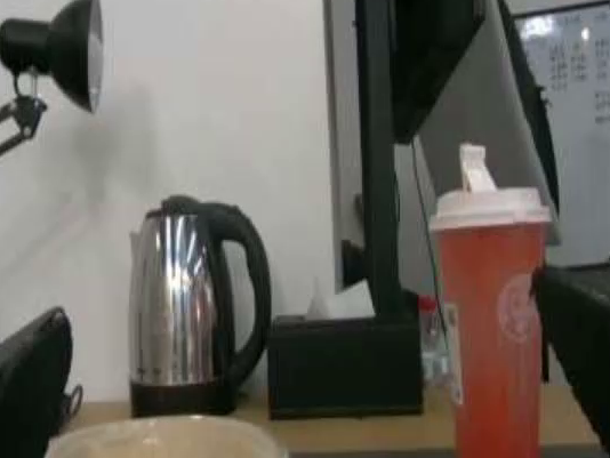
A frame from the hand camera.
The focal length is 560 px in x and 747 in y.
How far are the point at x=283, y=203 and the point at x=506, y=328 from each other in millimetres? 512 mm
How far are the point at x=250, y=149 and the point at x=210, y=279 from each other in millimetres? 198 mm
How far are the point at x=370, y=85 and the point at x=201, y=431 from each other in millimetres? 687 mm
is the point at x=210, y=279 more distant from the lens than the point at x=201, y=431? Yes
